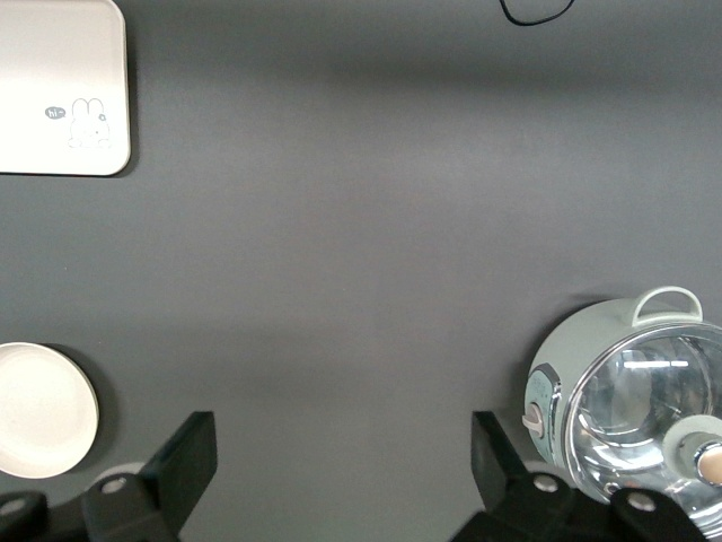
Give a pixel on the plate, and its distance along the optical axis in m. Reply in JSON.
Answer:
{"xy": [45, 409], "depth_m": 0.626}

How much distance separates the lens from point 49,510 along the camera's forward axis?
10.1 centimetres

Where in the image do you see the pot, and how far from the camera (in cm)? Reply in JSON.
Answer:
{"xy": [631, 407], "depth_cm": 54.1}

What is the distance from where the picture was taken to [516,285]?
57.4cm

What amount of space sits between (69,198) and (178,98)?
0.667 ft

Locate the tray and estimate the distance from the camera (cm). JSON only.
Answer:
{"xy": [62, 90], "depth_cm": 56.4}

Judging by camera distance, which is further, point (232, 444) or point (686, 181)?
point (232, 444)

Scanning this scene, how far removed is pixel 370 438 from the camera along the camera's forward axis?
61.3 cm

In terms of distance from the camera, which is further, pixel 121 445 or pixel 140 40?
pixel 121 445

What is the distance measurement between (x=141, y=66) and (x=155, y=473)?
23.40 inches

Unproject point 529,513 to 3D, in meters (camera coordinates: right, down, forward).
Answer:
(0.035, 0.051, 0.093)

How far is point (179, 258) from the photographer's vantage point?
1.936ft

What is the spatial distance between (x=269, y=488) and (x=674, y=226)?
0.657m

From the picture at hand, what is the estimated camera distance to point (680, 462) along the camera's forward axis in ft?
1.378

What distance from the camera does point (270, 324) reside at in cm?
59.7

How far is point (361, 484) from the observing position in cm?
62.3

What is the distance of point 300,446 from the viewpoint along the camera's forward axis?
0.619 m

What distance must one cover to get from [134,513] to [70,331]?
0.638 meters

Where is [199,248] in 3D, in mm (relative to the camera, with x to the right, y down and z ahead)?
(-222, -32, 587)
